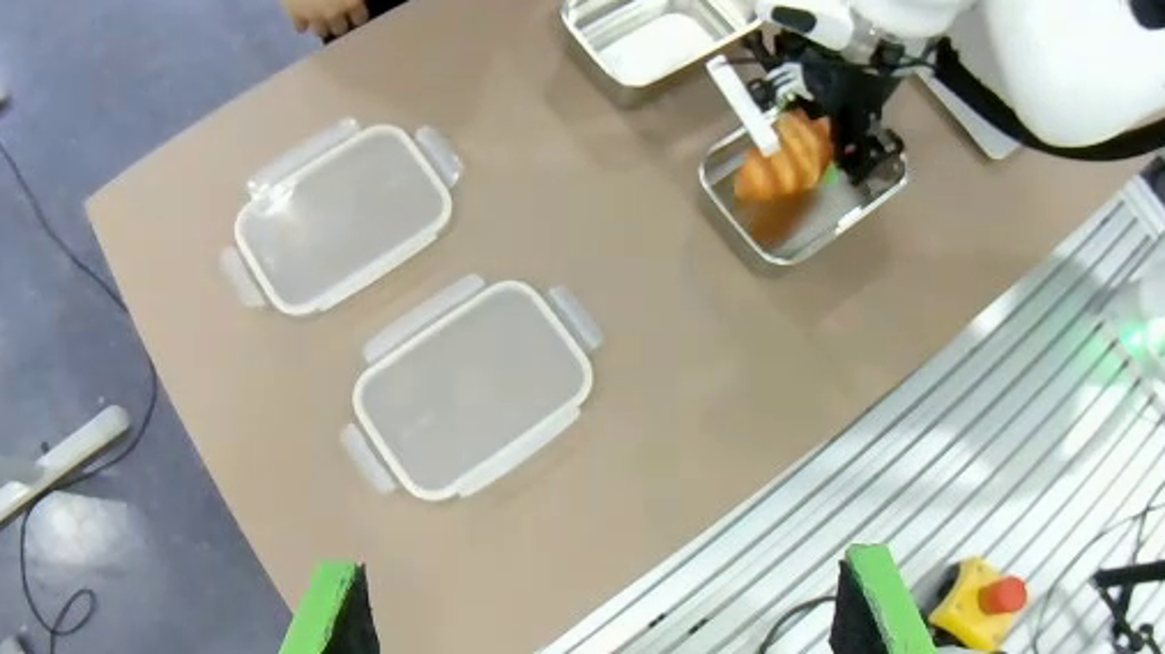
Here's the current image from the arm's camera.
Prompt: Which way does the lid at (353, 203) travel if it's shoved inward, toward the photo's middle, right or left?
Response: right

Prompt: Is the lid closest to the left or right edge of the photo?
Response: left

